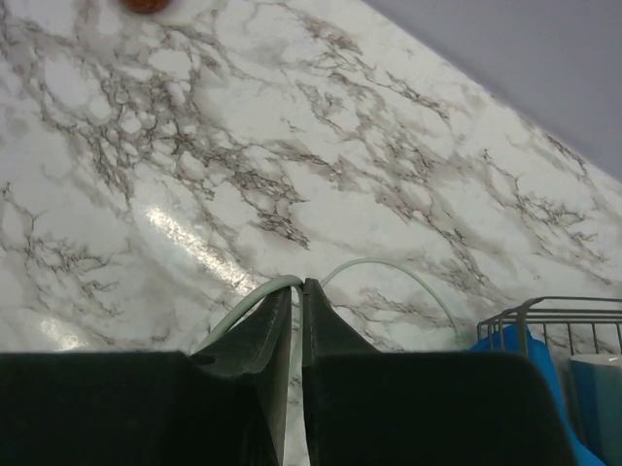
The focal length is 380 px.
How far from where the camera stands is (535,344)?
14.43 inches

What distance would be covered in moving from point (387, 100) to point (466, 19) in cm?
13.3

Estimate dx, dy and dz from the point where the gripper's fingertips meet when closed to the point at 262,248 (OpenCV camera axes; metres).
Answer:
(-0.050, -0.005, 0.275)

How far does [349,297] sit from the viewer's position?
0.418 metres

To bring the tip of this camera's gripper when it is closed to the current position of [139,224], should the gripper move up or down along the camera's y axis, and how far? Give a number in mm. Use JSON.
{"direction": "up", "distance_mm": 31}

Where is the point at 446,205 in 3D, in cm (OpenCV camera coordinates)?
(16.0, -3.6, 45.9)

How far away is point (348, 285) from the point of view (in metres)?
0.421

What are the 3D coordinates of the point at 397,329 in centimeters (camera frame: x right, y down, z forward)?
(9.1, 10.2, 41.3)

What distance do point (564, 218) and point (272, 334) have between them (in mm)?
497

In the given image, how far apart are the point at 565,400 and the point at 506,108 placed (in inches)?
14.21

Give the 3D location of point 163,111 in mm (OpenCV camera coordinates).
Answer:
(-181, -150, 459)

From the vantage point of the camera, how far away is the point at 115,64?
0.470m

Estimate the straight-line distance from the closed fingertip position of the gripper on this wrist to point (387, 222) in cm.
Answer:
31.2

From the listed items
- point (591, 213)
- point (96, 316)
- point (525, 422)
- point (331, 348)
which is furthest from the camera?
point (591, 213)

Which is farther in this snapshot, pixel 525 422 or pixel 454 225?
pixel 454 225

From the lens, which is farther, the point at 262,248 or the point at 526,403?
the point at 262,248

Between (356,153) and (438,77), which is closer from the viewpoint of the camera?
(356,153)

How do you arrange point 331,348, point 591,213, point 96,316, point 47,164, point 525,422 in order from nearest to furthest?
point 525,422 → point 331,348 → point 96,316 → point 47,164 → point 591,213

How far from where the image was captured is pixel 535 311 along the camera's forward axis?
41.9cm

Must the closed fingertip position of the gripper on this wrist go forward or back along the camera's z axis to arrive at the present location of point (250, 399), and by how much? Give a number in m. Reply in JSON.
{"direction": "back", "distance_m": 0.102}

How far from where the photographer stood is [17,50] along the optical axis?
0.463 meters

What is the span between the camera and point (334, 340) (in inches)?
3.33

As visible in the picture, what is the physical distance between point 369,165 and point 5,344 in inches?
16.95

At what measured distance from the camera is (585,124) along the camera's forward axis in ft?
1.544

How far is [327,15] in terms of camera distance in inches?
20.49

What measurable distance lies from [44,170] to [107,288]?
15.9 cm

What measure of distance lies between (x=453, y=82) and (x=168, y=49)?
375mm
